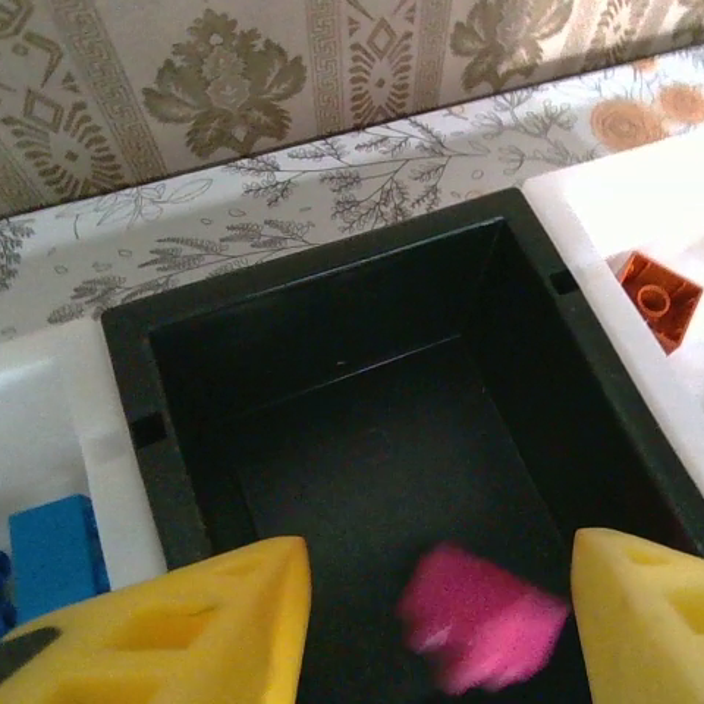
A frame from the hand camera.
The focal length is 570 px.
Taking the blue brick located at (55,539) as zero, is the gripper's sideways error toward the camera's right or left? Return JSON.
Answer:
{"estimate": "right"}
Suppose the lens faces north horizontally: is the blue brick located at (55,539) more to the east or west of the image centre? Return JSON.
Answer:
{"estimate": "west"}
Would nudging the camera rightward bring the patterned cloth located at (49,267) closer to the middle of the view? Return JSON.
Answer:
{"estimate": "no"}
